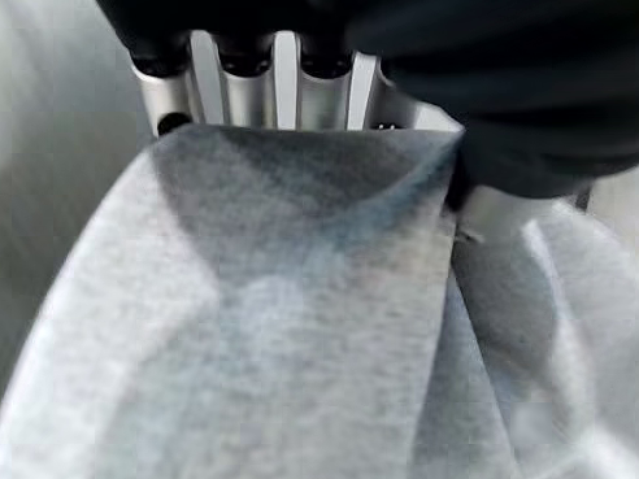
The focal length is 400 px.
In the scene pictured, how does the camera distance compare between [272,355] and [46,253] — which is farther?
[46,253]

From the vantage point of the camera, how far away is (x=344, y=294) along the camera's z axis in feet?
0.265

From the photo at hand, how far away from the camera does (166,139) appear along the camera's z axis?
0.099 metres

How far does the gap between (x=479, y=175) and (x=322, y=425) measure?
5.7 centimetres

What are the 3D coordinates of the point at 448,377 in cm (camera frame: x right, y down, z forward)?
(2.7, 2.8, 8.4)

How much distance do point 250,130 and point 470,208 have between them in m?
0.057

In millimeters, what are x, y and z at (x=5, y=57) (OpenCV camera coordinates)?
(-114, -66, 144)

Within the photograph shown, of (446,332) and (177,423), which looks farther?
(446,332)

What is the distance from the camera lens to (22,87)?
146 millimetres

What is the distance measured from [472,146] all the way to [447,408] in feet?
0.169

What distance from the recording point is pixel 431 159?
0.323 feet

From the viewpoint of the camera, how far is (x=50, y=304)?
0.076 meters

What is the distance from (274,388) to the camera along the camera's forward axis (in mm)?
71

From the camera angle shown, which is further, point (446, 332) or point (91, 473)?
point (446, 332)

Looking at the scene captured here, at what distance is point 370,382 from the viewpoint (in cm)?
7.4

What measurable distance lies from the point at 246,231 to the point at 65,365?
0.133 ft

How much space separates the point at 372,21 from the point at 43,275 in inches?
5.51

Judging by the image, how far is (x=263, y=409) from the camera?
6.9 centimetres

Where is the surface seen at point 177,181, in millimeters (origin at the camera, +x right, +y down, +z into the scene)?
(-33, -14, 92)

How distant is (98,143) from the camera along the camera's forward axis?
164 millimetres

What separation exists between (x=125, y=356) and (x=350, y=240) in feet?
0.159

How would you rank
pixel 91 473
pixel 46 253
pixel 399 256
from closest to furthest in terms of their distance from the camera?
pixel 91 473 < pixel 399 256 < pixel 46 253

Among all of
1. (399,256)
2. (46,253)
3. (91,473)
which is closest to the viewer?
(91,473)
